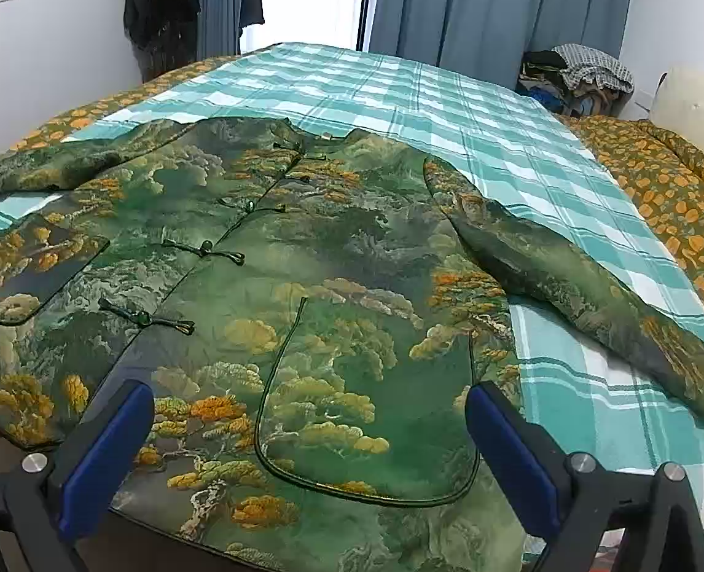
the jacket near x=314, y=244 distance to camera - 34.9 centimeters.
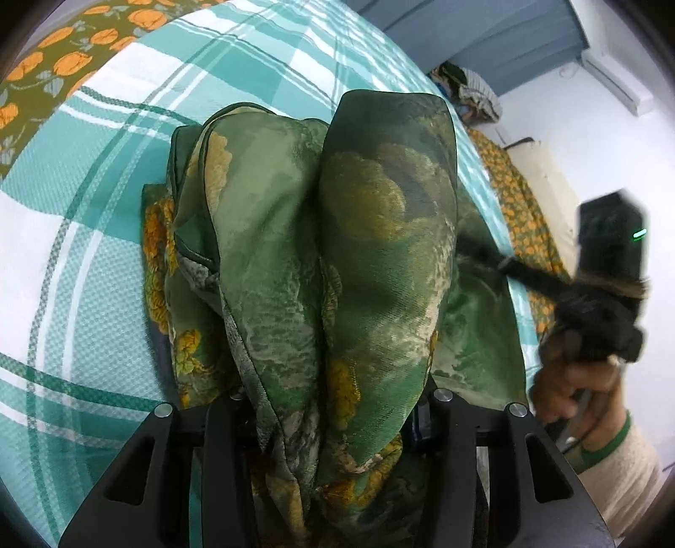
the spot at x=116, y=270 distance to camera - 11.1 centimeters.
